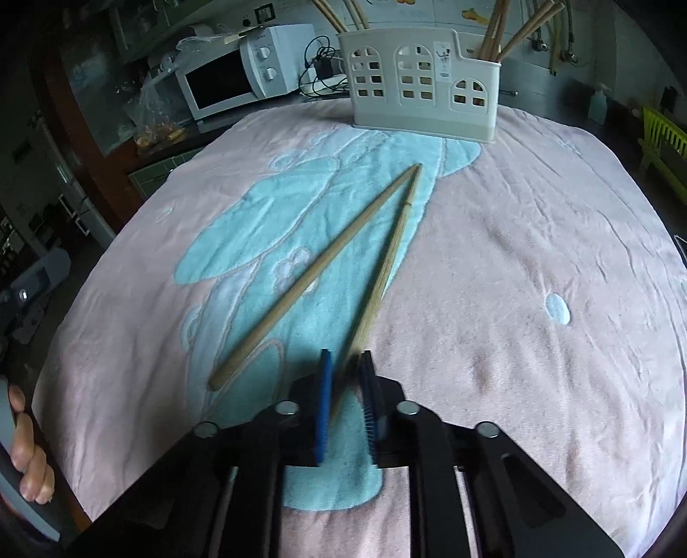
Depth estimate for the spot at [469, 286], please.
(a) 1260 millimeters
(b) 296 millimeters
(c) 610 millimeters
(d) 143 millimeters

(d) 143 millimeters

Is the spot at [300, 438] nearer the camera than the spot at [372, 372], or is it the reverse?
(a) the spot at [372, 372]
(b) the spot at [300, 438]

(b) the spot at [300, 438]

how far between the spot at [469, 286] and the spot at [201, 335]
(a) 172 millimeters
(b) 348 millimeters
(c) 701 millimeters
(d) 85 millimeters

(a) 172 millimeters

Say the depth of the spot at [201, 335].
(a) 16 millimeters
(b) 35 millimeters
(c) 74 millimeters
(d) 157 millimeters

(d) 157 millimeters

Report the depth value at the spot at [163, 308].
(a) 49 millimeters
(b) 175 millimeters
(c) 92 millimeters
(d) 26 millimeters

(b) 175 millimeters

How long would a straight line from the spot at [163, 308] to the spot at [411, 380] be?
(a) 356 millimeters
(b) 98 millimeters
(c) 186 millimeters

(c) 186 millimeters

